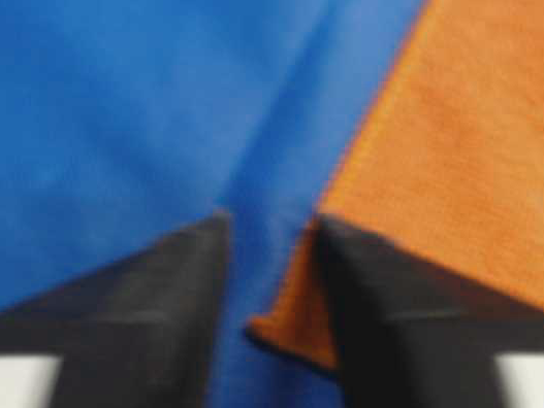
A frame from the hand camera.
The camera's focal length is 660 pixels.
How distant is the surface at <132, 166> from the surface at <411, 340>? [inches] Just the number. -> 4.1
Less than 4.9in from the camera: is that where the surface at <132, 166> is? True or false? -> False
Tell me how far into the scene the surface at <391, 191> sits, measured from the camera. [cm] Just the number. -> 16.2
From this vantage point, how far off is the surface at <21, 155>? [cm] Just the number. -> 16.0
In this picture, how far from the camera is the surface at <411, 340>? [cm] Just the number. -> 7.5
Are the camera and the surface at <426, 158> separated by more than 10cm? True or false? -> True
